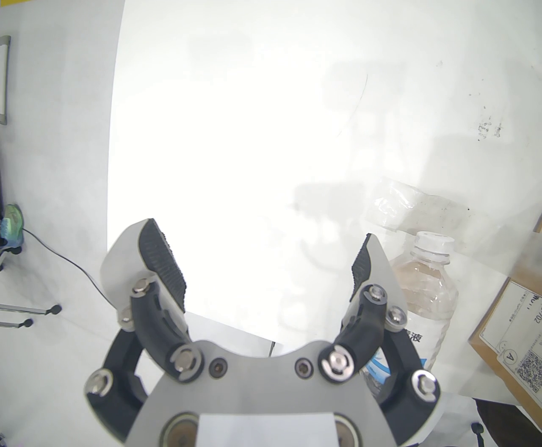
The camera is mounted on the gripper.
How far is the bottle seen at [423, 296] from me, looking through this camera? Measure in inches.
Around 6.6 inches
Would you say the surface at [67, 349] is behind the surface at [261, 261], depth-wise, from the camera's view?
Yes
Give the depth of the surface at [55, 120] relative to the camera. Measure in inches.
Around 37.8 inches
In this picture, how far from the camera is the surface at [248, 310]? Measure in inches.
Around 10.8 inches
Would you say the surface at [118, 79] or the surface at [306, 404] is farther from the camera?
The surface at [118, 79]
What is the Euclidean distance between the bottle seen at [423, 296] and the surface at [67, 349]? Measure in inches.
Around 87.1 inches
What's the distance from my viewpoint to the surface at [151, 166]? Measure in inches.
Around 9.8 inches
